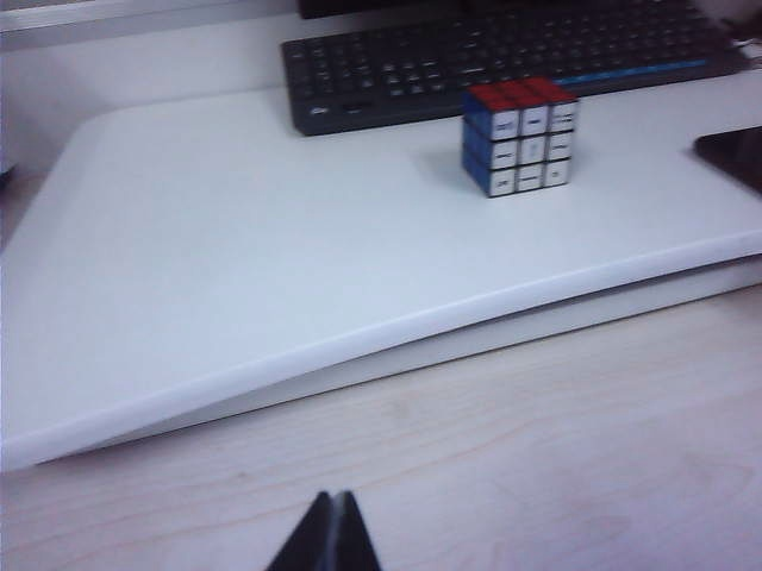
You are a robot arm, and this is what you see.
Along the line the hand is pointing, how far ahead of the fingertips does the phone located at column 738, row 155 lie? (Unit: inches)
Answer:
11.5 in
What left-right shift would put the TCP in line with the cube located at column 518, row 136? (Unit: inches)
Answer:
right by 3.4 in
Report the depth value at the cube located at column 518, row 136. (Unit: inches)
Answer:
13.2 in
how far sideways is the phone located at column 738, row 155 from the tool tip
(Unit: inches)
Answer:
right by 9.3 in
